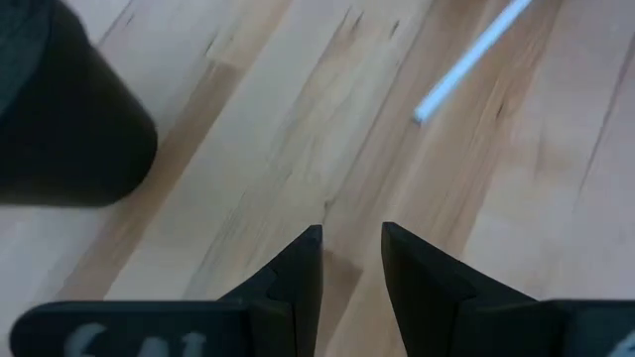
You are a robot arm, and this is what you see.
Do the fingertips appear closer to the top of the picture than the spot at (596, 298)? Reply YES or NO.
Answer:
YES
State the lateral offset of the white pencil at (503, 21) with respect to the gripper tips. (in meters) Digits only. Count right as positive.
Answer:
0.112
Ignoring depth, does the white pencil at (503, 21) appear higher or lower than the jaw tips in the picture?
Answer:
higher
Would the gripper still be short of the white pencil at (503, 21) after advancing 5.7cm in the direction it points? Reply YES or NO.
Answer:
YES
